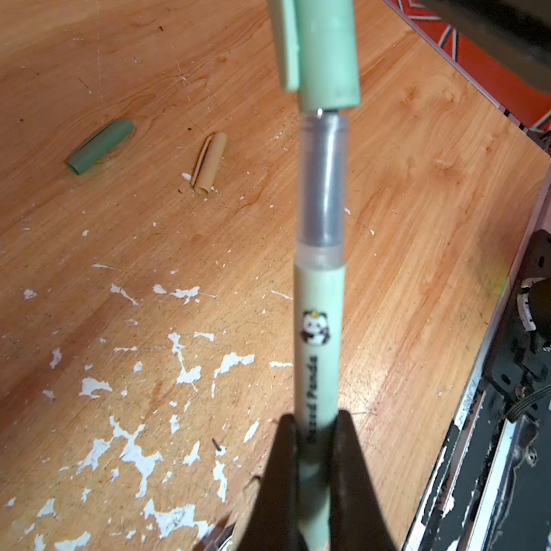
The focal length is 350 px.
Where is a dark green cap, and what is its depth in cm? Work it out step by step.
Location: (98, 146)
Opposite edges: (70, 168), (129, 120)
Size in the image = √((129 - 70)² + (168 - 120)²) = 76 px
Real size ≈ 5.8 cm
Depth = focal length · real size / size in the image = 350 · 5.8 / 76 = 26.7 cm
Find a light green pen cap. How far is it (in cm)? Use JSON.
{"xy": [323, 13], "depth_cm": 6.2}
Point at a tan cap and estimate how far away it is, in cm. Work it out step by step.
Location: (209, 163)
Opposite edges: (198, 193), (217, 132)
Size in the image = √((217 - 198)² + (193 - 132)²) = 64 px
Real size ≈ 5.7 cm
Depth = focal length · real size / size in the image = 350 · 5.7 / 64 = 31.2 cm
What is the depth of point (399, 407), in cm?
29.4
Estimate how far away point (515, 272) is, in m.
0.40
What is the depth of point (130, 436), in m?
0.23
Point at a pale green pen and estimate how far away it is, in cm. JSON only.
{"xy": [318, 320], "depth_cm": 7.5}
